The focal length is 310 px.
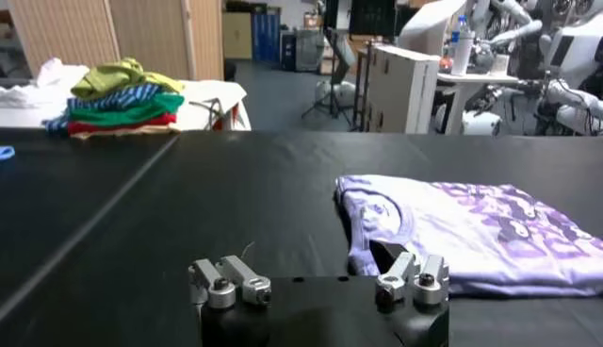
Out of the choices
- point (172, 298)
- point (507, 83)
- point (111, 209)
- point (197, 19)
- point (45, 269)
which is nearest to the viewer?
point (172, 298)

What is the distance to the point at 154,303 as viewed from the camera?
0.297m

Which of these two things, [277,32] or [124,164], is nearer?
[124,164]

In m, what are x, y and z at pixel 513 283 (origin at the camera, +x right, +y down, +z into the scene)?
(0.208, 0.107, 0.302)

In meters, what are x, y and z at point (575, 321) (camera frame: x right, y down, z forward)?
(0.250, 0.134, 0.282)

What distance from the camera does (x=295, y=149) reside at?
63.1 cm

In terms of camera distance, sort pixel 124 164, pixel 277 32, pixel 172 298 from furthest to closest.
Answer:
pixel 277 32, pixel 124 164, pixel 172 298

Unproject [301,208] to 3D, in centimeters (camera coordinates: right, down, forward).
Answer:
(-0.2, 4.9, 44.7)

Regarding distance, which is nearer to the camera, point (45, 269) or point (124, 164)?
point (45, 269)

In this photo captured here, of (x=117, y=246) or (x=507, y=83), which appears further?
(x=507, y=83)

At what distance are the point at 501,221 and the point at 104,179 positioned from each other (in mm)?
590

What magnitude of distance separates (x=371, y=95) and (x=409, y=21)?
5.061 ft

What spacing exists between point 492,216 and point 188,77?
2.118 m

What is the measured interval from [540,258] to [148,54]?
2.325 meters

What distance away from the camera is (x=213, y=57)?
2.406 m

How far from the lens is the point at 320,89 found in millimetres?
4128

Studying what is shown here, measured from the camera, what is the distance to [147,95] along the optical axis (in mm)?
752

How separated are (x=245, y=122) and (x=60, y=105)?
2.065ft

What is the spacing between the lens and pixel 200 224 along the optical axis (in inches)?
16.08

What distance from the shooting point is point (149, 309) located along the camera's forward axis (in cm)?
29.0

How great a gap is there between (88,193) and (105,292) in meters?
0.230

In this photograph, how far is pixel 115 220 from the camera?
0.413 m

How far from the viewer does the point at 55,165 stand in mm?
555
